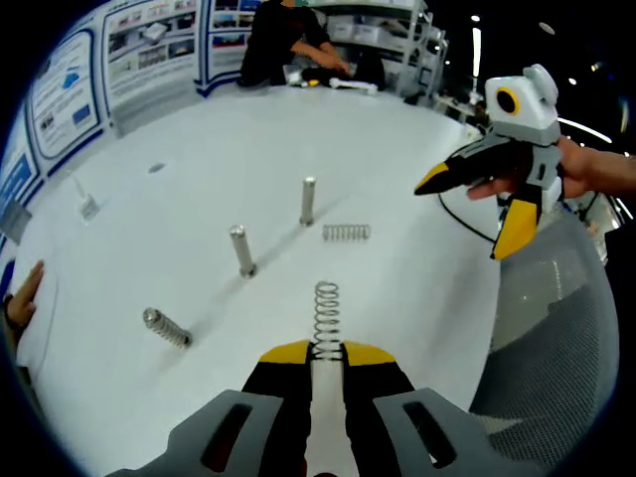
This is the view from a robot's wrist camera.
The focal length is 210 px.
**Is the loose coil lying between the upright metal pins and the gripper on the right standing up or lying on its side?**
Lying on its side

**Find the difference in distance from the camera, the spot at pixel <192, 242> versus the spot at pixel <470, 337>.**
Approximately 4.2 cm.

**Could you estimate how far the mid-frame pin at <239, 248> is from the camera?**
Approximately 16.1 cm.

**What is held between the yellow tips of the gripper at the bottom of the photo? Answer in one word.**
Spring

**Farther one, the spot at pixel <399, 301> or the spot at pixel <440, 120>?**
The spot at pixel <440, 120>.

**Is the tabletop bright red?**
No, it's white

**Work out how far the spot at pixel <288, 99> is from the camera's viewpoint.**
Approximately 68.0 cm.

